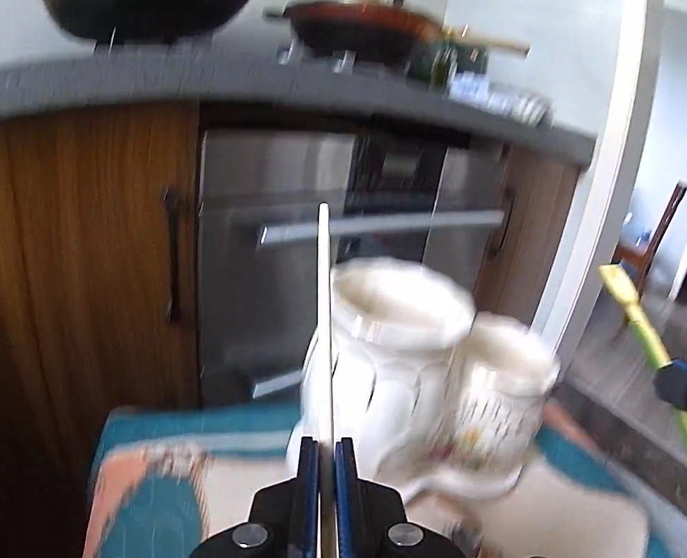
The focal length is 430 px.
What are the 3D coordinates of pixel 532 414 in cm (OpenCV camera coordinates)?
(12.3, 8.2, 24.6)

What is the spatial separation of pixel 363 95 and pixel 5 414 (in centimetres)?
53.8

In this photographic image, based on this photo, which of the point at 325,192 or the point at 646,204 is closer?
the point at 325,192

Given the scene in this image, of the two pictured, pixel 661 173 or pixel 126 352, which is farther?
pixel 661 173

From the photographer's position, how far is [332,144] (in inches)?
20.07

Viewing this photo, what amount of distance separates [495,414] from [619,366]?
1827mm

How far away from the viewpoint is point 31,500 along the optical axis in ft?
1.25

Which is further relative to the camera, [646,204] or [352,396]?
[646,204]

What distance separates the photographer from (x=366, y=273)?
0.26 metres

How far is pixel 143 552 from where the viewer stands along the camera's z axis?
202 millimetres

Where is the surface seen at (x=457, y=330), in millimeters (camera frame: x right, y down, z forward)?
(58, 25, 213)

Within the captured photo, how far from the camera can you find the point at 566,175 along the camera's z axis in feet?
3.26

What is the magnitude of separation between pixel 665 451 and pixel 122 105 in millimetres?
1725

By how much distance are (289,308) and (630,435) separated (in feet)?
4.41

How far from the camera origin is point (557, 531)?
26.1 cm

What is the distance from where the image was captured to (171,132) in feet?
1.23

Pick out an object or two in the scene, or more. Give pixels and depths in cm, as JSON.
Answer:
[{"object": "cloth-covered worktop", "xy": [224, 485], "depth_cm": 26.5}, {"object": "pale wooden chopstick", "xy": [327, 337], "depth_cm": 14.5}]

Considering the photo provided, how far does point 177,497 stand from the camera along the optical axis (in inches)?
9.67
